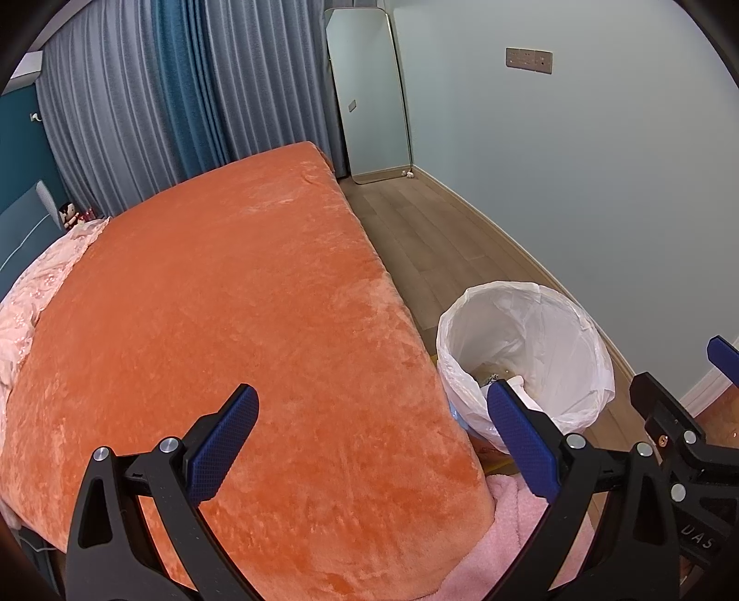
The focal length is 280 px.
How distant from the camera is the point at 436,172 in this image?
5.602 ft

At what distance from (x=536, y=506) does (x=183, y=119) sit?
2.306 meters

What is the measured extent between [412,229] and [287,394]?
1.267 metres

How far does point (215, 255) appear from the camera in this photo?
2.008 feet

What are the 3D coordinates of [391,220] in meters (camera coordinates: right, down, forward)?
(0.121, -0.442, 1.539)

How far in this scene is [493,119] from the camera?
1008mm

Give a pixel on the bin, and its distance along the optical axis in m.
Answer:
(527, 352), 0.447 m

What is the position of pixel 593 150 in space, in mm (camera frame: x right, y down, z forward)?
(722, -484, 606)

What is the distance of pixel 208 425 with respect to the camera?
72 mm

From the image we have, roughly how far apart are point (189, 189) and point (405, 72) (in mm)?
1601

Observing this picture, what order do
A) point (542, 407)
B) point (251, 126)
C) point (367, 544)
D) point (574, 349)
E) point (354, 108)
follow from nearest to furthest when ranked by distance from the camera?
point (367, 544) → point (574, 349) → point (542, 407) → point (251, 126) → point (354, 108)

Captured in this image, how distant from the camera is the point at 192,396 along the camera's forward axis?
13.75 inches

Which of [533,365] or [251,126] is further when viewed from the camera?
[251,126]

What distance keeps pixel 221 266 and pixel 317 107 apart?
1592 mm

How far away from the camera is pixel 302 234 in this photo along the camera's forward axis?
620 millimetres

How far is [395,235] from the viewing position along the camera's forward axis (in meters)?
1.427

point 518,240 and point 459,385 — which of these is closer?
point 459,385

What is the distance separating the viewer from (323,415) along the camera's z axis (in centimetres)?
31.5
